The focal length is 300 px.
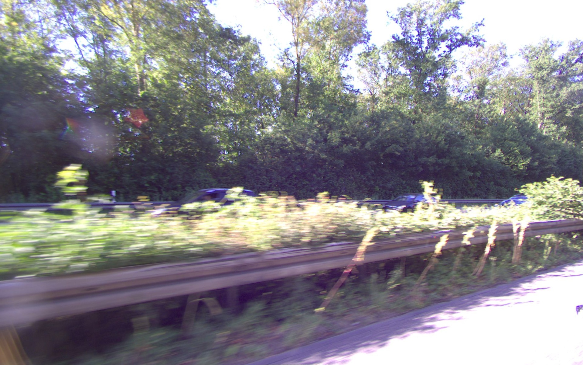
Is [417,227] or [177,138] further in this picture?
[177,138]

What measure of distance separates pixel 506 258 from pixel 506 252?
0.70 ft

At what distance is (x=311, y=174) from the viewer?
24.8 meters

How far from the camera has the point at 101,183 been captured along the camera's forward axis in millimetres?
17811

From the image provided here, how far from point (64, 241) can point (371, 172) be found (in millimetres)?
24200

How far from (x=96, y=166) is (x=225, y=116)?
1361cm

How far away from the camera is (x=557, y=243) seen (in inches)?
286

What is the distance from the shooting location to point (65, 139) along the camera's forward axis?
18017mm

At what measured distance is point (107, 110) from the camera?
54.0 feet

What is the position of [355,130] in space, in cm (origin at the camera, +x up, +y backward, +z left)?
(450, -2591, -538)

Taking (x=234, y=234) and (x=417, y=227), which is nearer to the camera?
(x=234, y=234)

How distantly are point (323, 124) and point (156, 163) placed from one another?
54.9 ft

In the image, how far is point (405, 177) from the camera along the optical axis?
30436 mm

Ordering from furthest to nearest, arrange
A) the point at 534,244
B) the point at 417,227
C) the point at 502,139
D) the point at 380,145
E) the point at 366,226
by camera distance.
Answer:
the point at 502,139
the point at 380,145
the point at 534,244
the point at 417,227
the point at 366,226

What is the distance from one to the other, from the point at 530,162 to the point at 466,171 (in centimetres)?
1511

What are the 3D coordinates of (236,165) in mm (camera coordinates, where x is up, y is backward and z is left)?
(1353, -22375, 4274)

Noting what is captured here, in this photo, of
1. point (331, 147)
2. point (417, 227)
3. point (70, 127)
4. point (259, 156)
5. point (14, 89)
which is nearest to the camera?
point (417, 227)

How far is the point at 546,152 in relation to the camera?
147 ft

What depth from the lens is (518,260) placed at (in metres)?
5.73

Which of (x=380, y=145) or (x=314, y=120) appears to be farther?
(x=380, y=145)

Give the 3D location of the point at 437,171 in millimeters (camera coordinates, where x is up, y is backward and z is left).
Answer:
(1448, -32956, -15803)

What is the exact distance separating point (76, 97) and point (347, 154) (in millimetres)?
19400

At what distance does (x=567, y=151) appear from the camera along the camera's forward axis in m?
47.8
